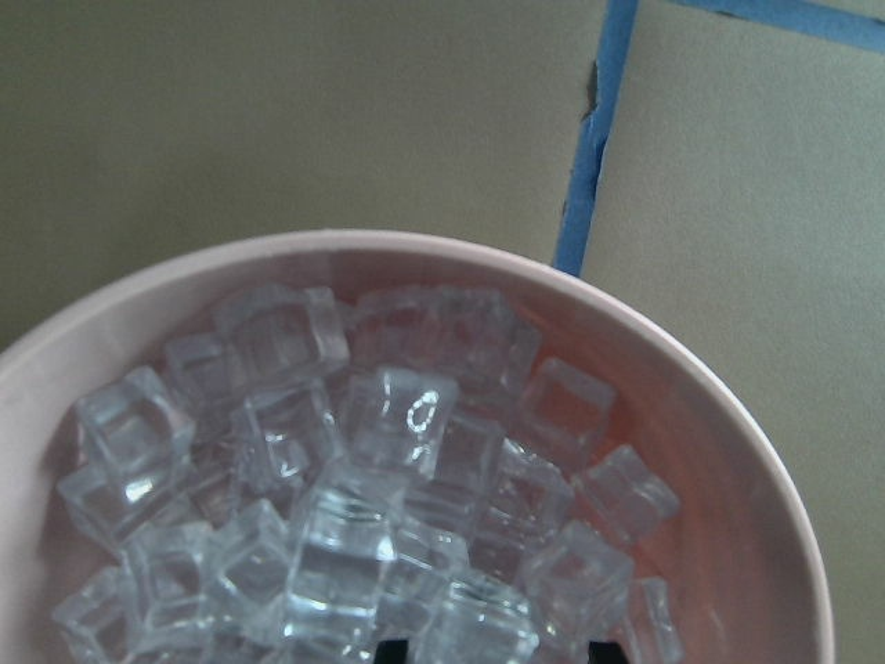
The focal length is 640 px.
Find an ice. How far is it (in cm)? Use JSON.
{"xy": [628, 498], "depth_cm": 17.9}
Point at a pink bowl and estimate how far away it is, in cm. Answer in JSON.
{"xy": [739, 556], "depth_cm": 15.6}
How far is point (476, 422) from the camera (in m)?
0.170
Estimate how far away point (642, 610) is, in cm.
18.4
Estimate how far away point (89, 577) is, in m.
0.182
